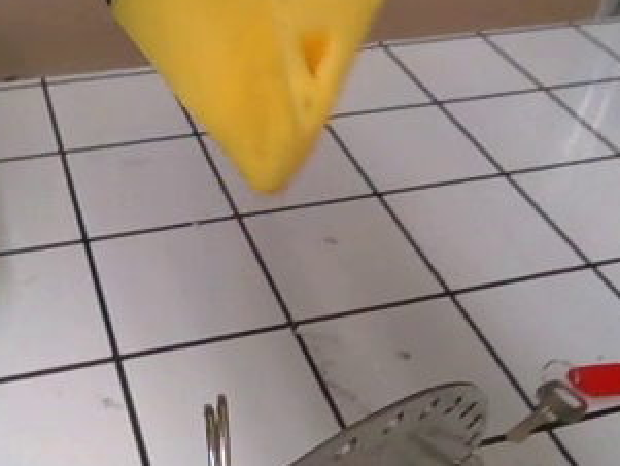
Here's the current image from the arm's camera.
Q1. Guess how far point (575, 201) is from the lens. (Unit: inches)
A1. 23.0 inches

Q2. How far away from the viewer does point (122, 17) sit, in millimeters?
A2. 143 millimeters

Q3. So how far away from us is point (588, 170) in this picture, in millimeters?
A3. 615 millimeters

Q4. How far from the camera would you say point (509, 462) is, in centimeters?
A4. 40.8 centimeters

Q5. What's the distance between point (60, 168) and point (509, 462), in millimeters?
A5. 341 millimeters

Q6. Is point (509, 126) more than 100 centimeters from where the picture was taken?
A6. no

